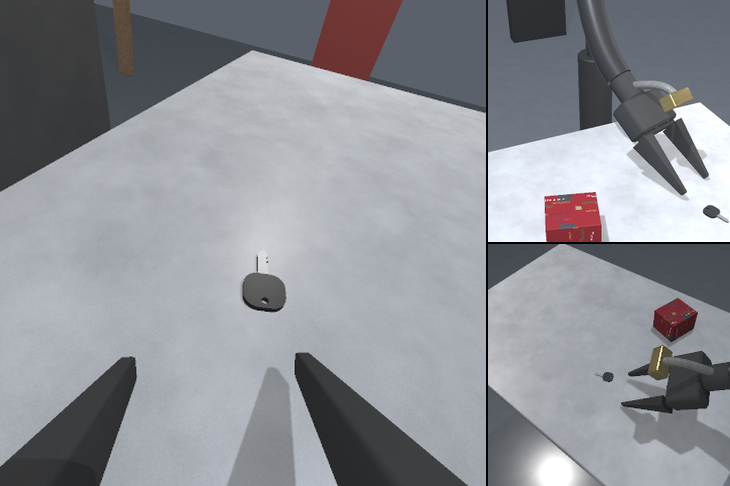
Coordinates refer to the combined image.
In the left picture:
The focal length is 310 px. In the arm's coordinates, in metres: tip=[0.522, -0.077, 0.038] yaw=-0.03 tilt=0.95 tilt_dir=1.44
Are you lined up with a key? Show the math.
Key: pixel (264, 288)
Where the gripper would land, going straight down: (212, 375)
Gap right in the picture ≈ 0.030 m
Gap up in the picture ≈ 0.048 m
Picture right, in the arm's axes = (cos(yaw), sin(yaw)) = (cos(-0.03), sin(-0.03)) = (1.000, -0.030)
Picture up, in the arm's axes = (-sin(yaw), cos(yaw)) = (0.030, 1.000)
Move = gap right * picture right + gap up * picture up = 0.030 * (1.000, -0.030) + 0.048 * (0.030, 1.000) = (0.031, 0.047) m
Goal = tip + move = (0.522, -0.077) + (0.031, 0.047) = (0.553, -0.030) m
Distance to move = sqrt(0.031^2 + 0.047^2) = 0.056 m
Lined up (within 0.02 m)? 0.056 >= 0.02, so no
